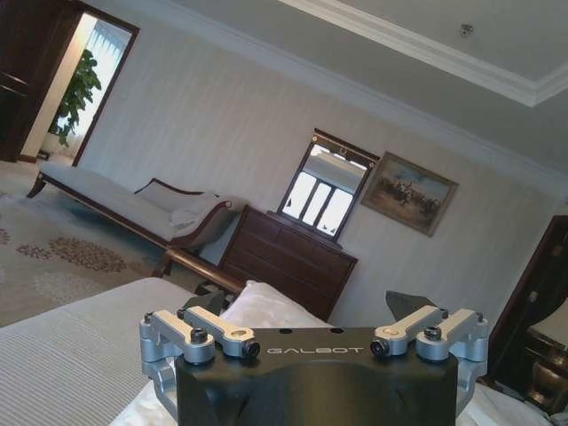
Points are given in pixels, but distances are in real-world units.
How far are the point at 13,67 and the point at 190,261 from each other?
3.562 meters

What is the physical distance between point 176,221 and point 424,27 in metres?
2.596

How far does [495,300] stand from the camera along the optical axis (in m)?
3.511

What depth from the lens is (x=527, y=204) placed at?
11.452ft

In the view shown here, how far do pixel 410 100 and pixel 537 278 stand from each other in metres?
2.114

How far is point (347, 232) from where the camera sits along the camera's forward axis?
3.682m

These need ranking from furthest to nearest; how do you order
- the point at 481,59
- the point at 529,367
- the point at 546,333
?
the point at 529,367 > the point at 481,59 > the point at 546,333

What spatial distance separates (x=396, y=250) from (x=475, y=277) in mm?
827

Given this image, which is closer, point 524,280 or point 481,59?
point 481,59

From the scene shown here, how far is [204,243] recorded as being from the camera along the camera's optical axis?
3.396m

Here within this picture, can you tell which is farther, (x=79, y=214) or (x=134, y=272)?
(x=79, y=214)

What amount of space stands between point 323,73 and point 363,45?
897 millimetres

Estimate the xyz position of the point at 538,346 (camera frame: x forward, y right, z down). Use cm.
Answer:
(324.5, 235.4, 120.0)

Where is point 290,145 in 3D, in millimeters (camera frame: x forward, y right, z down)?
(3751, 51, -779)

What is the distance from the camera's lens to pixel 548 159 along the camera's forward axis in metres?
3.281

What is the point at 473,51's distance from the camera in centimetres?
251.5

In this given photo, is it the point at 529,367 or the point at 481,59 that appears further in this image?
the point at 529,367

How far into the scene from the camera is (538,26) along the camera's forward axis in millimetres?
2049

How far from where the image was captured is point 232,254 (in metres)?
3.343

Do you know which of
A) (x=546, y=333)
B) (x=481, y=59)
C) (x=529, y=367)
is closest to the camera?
(x=546, y=333)

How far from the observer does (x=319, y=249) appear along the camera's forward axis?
3.244 metres

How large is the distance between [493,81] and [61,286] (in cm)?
327.4

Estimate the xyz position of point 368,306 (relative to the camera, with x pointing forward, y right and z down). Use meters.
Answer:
(3.647, 0.863, 0.924)
